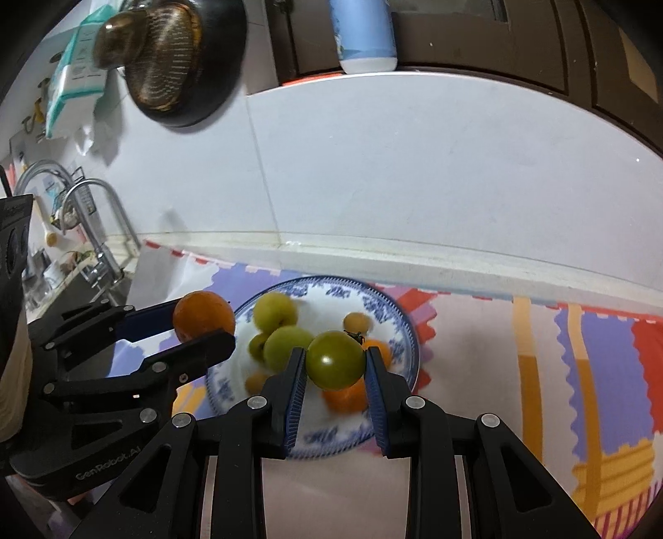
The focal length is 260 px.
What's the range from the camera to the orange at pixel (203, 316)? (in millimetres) 138mm
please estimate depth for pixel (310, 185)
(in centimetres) 27.2cm
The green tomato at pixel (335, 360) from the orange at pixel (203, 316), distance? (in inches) 3.5in
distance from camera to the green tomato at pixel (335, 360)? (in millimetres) 102mm
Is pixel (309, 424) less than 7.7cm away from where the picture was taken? No
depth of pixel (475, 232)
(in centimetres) 24.1cm
